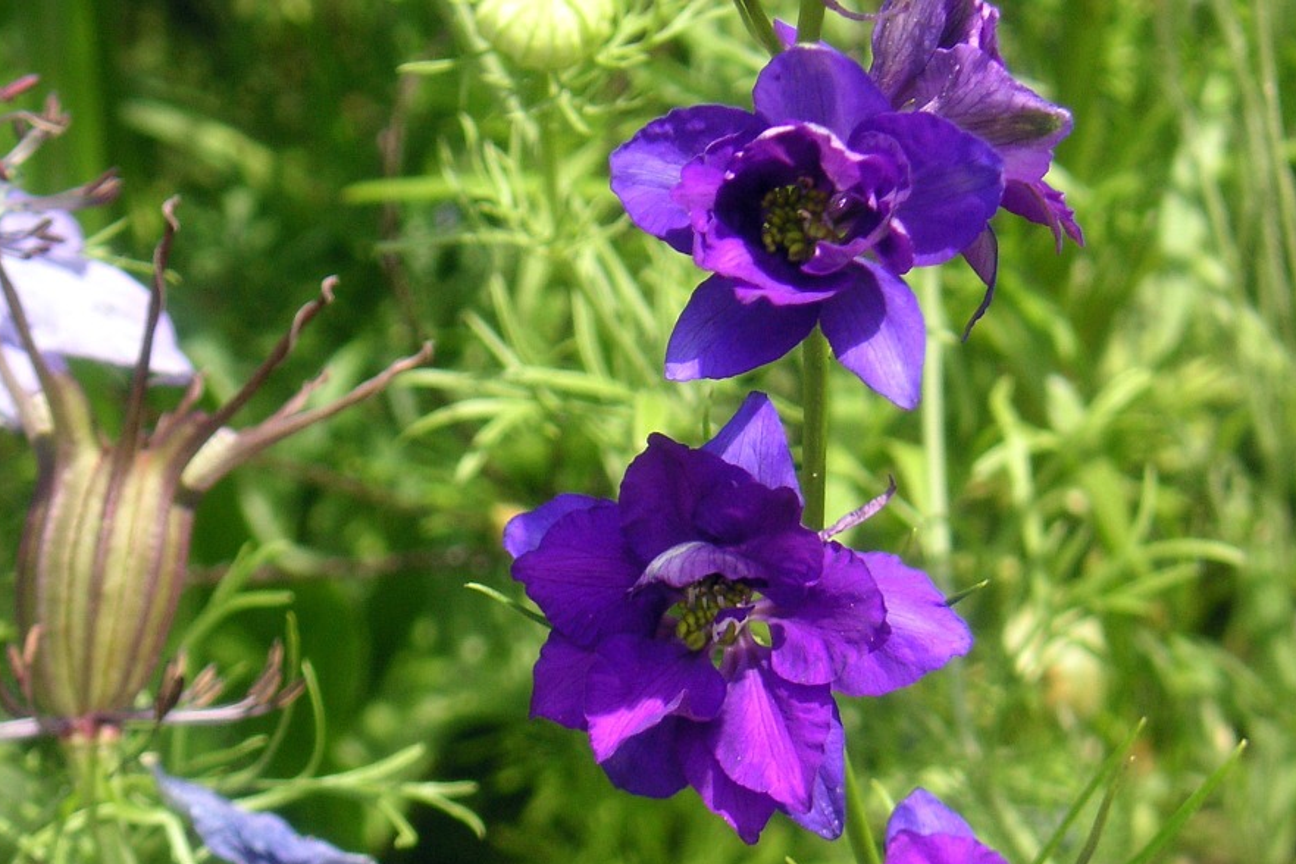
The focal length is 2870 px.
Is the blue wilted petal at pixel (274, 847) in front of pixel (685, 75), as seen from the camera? Yes.
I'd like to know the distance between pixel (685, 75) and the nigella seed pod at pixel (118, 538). Roughly 109 millimetres.
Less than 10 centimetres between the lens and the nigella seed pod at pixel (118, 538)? No.
